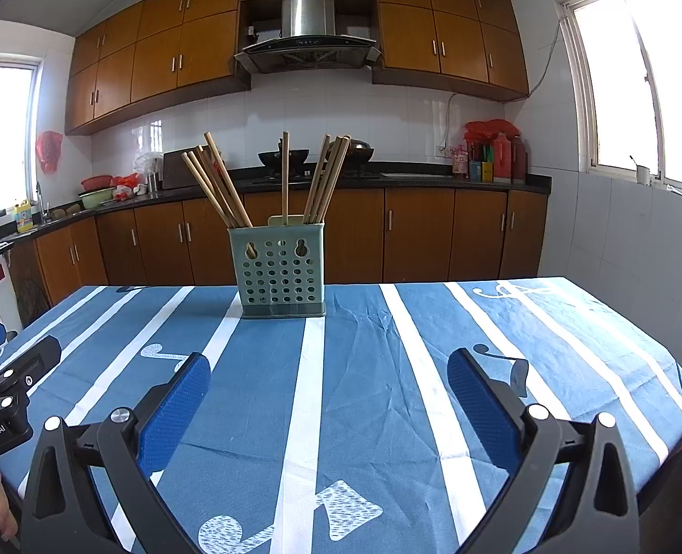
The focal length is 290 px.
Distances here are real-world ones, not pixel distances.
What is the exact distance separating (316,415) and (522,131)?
2.36 metres

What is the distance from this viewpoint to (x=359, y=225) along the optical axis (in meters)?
1.55

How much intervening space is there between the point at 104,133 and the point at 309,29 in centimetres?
201.0

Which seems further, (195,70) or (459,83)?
(459,83)

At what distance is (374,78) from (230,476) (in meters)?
2.18

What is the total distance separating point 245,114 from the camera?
1774 mm

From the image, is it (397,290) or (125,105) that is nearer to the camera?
(397,290)

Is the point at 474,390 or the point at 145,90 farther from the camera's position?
the point at 145,90

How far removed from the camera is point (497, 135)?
1595 millimetres

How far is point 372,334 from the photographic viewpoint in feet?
1.28

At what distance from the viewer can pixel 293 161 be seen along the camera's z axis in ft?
5.25

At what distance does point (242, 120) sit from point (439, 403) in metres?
2.15

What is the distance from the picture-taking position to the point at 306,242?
39.0cm

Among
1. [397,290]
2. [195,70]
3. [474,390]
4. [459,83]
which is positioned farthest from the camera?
[459,83]

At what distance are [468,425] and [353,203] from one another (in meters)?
1.38

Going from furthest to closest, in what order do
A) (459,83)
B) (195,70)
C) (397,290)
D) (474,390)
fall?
(459,83) → (195,70) → (397,290) → (474,390)

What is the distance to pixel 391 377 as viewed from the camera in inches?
12.08

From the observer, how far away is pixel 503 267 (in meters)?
1.69

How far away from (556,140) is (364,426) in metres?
2.04

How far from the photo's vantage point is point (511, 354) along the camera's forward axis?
1.078 ft

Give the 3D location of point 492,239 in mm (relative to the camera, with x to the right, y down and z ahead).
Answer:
(953, -230, 1610)

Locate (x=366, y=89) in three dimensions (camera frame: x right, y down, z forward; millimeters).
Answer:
(196, -1363, 1758)

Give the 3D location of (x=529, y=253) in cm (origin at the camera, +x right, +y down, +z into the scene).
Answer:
(130.1, -15.5, 165.8)
